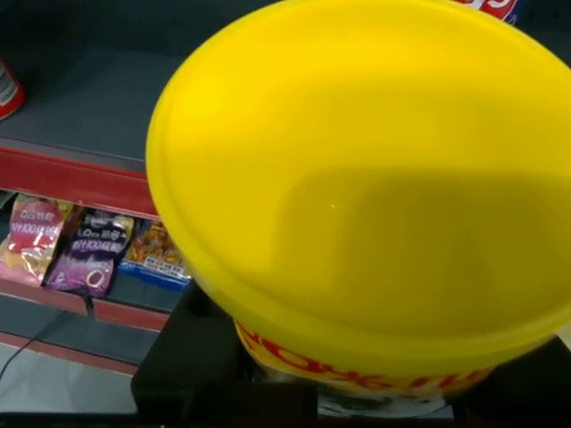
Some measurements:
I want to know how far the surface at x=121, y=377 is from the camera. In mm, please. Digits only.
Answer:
1061
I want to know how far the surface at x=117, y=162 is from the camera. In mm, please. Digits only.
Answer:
324
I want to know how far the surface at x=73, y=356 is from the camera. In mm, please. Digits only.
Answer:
1050
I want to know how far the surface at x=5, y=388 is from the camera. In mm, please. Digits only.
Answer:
1065
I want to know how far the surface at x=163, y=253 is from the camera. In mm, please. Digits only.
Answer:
705
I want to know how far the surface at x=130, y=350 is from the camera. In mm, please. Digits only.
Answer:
1028
